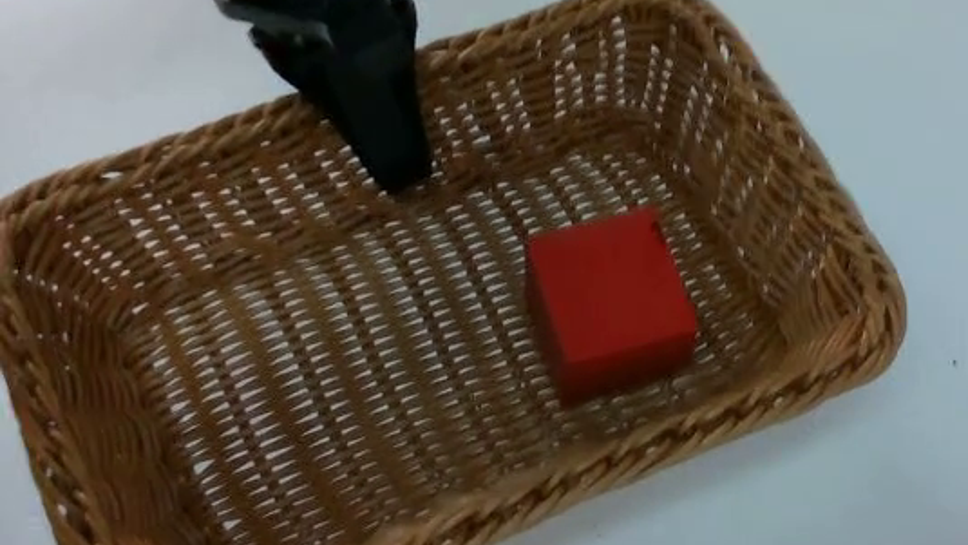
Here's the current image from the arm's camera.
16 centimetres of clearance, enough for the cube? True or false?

True.

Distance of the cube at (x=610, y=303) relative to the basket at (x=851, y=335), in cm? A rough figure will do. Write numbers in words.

Eleven centimetres.

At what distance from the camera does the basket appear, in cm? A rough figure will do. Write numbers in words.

Forty-seven centimetres.

